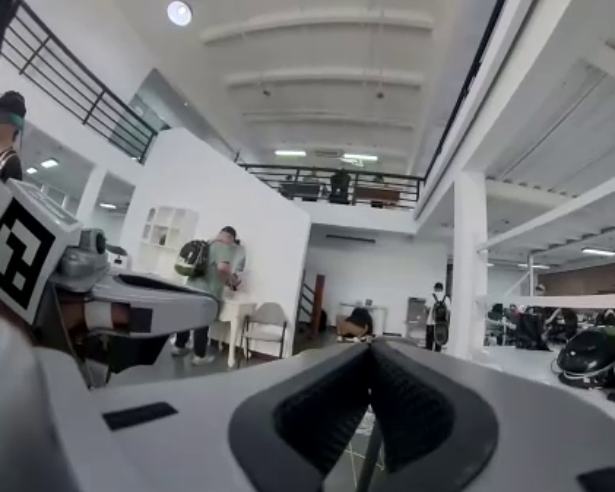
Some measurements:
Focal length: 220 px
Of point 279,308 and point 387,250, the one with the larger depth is point 387,250.
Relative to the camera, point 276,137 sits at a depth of 7.21 meters.
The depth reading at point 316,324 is 4.06 meters.
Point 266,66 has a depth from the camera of 4.65 meters.
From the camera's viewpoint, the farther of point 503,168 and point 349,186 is point 349,186.
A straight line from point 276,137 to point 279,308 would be 6.29 meters long.
